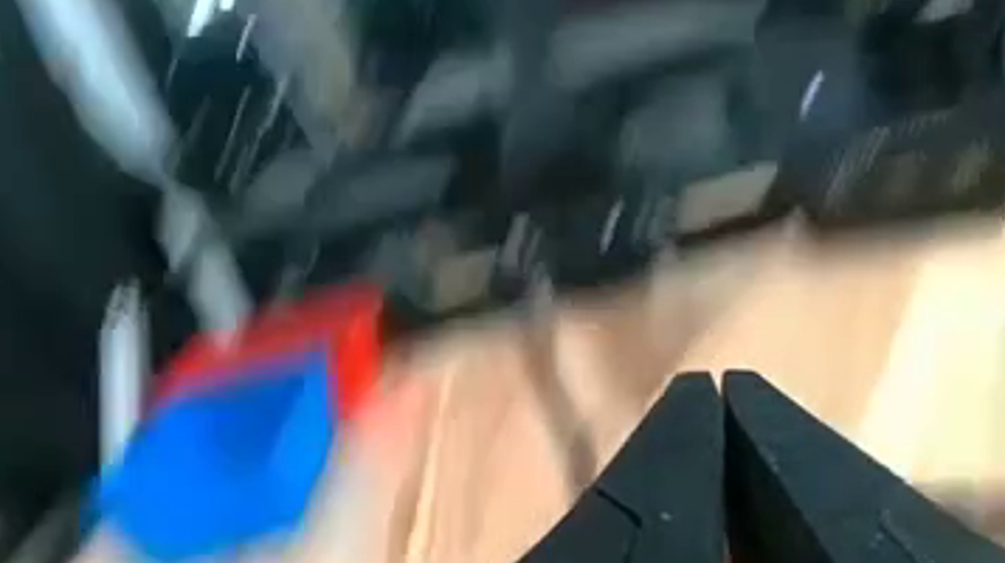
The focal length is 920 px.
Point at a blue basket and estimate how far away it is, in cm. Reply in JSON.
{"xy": [209, 485], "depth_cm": 50.5}
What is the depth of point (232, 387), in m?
0.630
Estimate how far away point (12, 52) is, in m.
0.675
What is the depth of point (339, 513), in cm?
52.9
